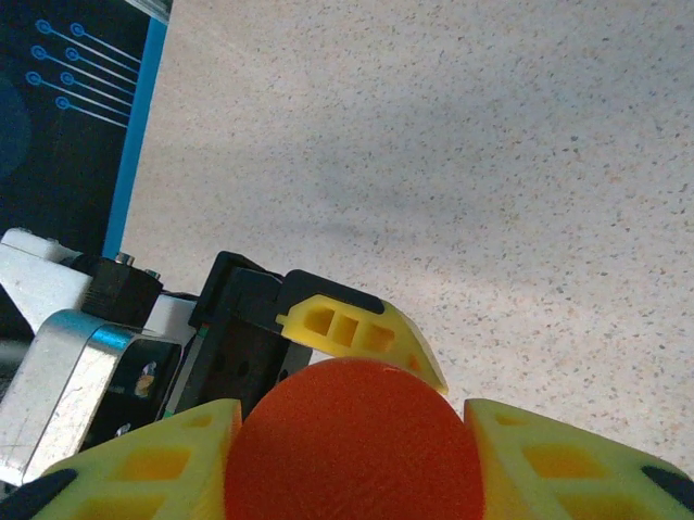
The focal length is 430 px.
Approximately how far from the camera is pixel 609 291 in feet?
0.881

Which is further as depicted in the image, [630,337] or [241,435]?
[630,337]

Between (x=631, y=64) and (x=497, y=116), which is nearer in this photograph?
(x=631, y=64)

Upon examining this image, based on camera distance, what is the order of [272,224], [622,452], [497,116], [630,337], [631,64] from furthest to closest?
[272,224] → [497,116] → [631,64] → [630,337] → [622,452]

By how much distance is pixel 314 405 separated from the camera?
0.278 feet

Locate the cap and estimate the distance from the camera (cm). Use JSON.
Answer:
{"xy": [348, 478], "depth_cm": 7.8}

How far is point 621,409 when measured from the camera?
0.256m

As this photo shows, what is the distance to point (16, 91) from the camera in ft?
1.923

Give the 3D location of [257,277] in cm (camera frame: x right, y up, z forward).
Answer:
(-3.5, -0.7, 16.8)

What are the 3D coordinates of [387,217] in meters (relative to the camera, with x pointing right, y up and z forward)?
(0.035, 0.037, 0.375)

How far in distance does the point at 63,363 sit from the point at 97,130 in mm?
697

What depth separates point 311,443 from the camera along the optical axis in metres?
0.081

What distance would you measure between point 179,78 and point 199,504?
26.15 inches

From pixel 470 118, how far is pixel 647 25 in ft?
0.405

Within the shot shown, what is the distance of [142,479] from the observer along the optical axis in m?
0.071

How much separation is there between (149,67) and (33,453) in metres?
0.752

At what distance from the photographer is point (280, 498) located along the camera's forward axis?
7.6 centimetres

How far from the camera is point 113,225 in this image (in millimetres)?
691
